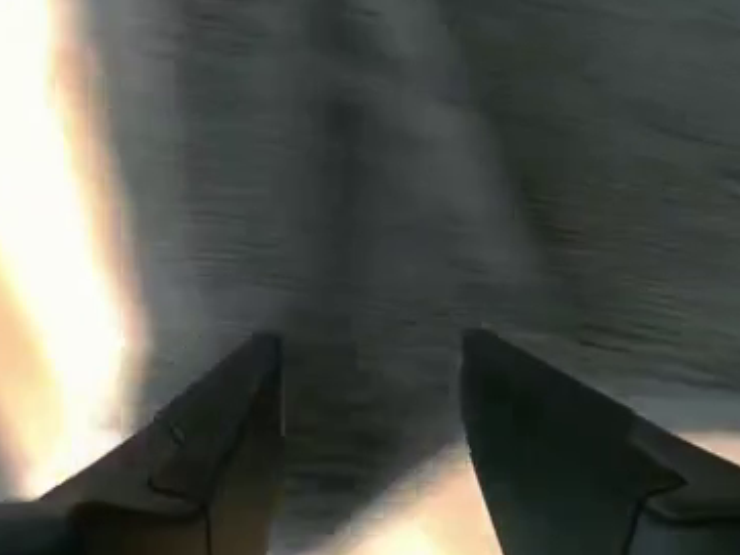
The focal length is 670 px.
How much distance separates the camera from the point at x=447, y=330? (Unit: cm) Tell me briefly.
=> In camera coordinates, the point at x=447, y=330 has a depth of 16 cm.
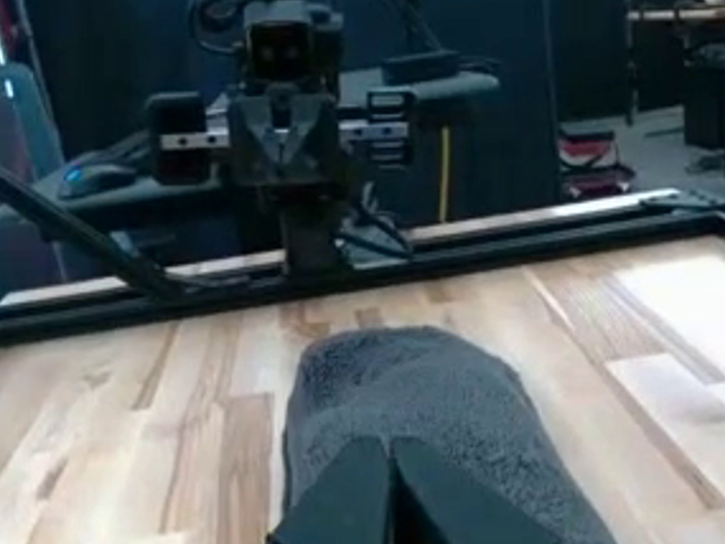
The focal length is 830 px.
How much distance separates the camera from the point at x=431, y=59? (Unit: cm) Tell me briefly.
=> In camera coordinates, the point at x=431, y=59 has a depth of 137 cm.
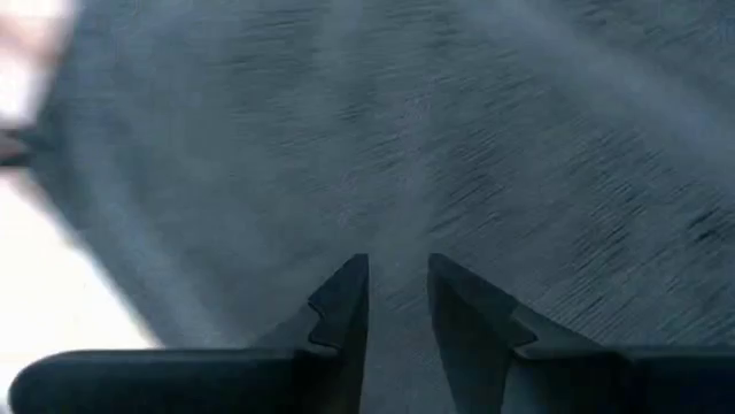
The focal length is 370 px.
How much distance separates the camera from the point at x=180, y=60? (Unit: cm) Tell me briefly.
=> In camera coordinates, the point at x=180, y=60 has a depth of 23 cm.
